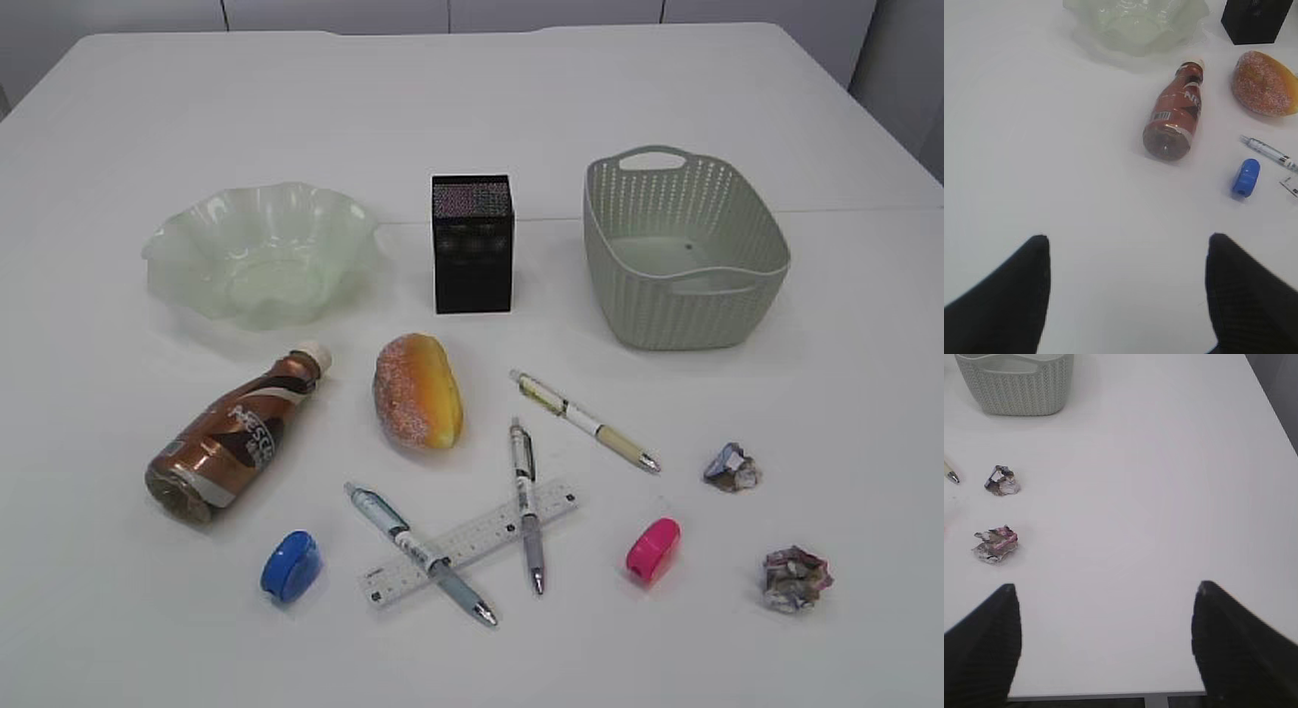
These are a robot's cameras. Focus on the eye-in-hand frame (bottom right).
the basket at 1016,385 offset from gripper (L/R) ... Left 0.11 meters.
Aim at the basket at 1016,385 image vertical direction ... Up.
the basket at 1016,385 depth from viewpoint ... 0.47 meters.
